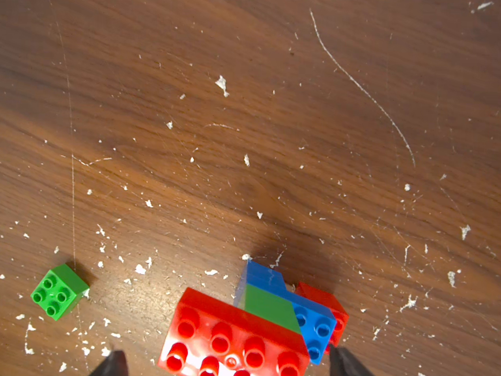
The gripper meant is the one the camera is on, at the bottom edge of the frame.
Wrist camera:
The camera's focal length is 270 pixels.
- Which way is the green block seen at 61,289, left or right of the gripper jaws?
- left
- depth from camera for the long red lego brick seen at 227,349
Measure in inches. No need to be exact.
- 5 inches
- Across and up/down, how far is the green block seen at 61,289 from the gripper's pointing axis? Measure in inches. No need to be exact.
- left: 5 inches, then down: 3 inches
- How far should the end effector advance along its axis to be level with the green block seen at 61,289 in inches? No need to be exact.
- 5 inches
